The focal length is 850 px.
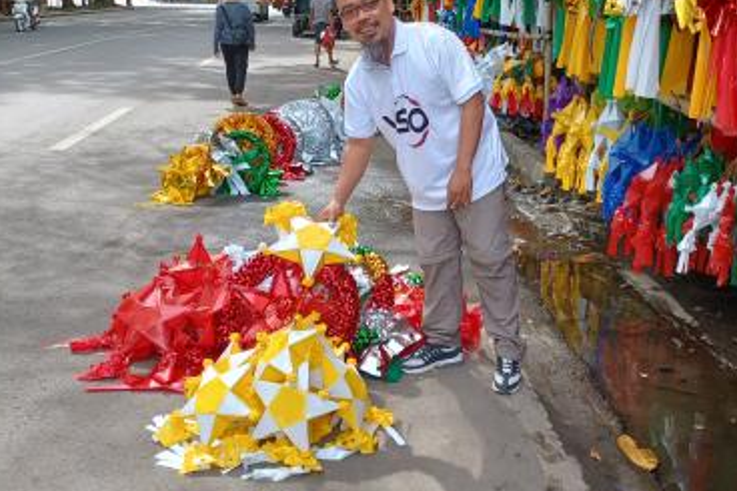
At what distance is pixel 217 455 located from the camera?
3.10 metres

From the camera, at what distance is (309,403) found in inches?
121

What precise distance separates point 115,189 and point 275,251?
3898 mm

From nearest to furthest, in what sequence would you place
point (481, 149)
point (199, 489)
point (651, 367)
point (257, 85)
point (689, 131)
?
point (199, 489) → point (481, 149) → point (651, 367) → point (689, 131) → point (257, 85)

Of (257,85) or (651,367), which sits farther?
(257,85)

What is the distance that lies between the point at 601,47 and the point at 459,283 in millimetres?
2573

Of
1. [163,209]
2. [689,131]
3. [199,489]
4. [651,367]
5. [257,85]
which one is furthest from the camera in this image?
[257,85]

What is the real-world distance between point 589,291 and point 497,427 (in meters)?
2.18

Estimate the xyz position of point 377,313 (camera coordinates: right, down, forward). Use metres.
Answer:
(0.05, 0.31, 3.93)

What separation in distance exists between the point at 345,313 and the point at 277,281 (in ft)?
1.08

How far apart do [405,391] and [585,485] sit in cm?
91

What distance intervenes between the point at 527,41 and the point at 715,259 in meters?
4.68

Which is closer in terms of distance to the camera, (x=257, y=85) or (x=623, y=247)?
(x=623, y=247)

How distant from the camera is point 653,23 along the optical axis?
451 cm

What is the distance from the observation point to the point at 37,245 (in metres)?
5.47

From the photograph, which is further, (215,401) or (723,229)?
(723,229)

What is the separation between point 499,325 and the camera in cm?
369

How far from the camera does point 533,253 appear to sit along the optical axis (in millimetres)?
6062

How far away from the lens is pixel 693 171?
4386 mm

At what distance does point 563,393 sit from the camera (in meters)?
3.87

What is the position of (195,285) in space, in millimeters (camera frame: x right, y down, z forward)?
(-785, 178, 4001)

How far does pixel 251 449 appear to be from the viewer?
3.10 m

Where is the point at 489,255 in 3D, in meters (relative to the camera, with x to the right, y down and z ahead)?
(0.51, 0.04, 3.58)
